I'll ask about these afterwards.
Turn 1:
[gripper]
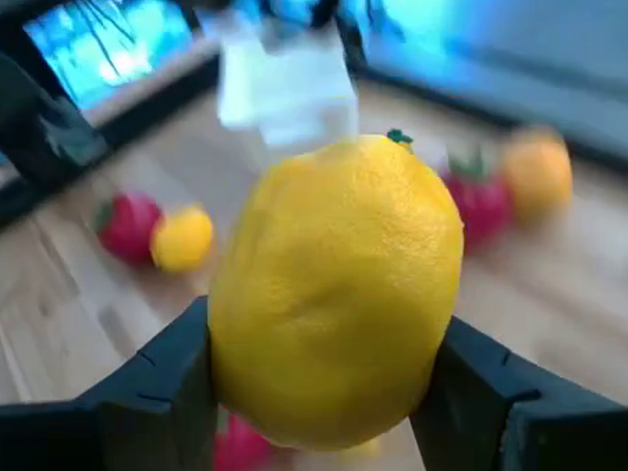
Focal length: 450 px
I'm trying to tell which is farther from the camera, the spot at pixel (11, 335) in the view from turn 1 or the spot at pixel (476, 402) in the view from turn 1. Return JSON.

{"result": "spot at pixel (11, 335) in the view from turn 1"}

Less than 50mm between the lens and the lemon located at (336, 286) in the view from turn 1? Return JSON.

{"result": false}

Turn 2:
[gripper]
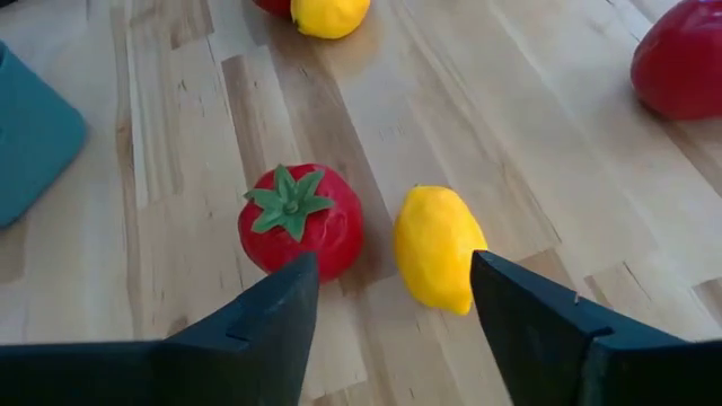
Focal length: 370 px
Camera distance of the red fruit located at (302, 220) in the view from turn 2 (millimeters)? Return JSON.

{"result_mm": 175}

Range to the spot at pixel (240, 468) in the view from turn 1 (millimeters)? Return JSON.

{"result_mm": 268}

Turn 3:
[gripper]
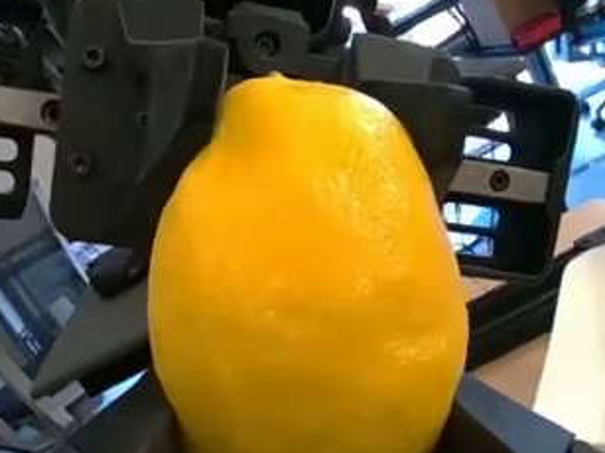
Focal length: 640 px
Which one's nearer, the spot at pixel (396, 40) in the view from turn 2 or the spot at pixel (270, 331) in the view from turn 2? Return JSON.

{"result": "spot at pixel (270, 331) in the view from turn 2"}

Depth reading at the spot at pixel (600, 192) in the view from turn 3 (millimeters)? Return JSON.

{"result_mm": 2661}

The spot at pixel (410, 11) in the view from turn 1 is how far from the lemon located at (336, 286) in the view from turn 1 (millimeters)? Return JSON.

{"result_mm": 2682}

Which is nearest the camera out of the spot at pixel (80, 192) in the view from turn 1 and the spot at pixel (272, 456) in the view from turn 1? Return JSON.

{"result": "spot at pixel (272, 456) in the view from turn 1"}

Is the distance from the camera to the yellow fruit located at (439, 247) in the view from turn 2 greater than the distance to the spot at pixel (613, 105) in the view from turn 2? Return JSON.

{"result": false}

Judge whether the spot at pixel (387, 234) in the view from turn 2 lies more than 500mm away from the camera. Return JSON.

{"result": false}

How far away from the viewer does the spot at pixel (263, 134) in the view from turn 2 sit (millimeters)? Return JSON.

{"result_mm": 279}

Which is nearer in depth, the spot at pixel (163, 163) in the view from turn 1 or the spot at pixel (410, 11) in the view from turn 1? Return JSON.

{"result": "spot at pixel (163, 163) in the view from turn 1"}

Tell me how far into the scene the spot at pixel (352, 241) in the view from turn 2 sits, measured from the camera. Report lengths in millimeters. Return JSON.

{"result_mm": 192}

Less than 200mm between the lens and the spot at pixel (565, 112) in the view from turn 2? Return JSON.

{"result": false}

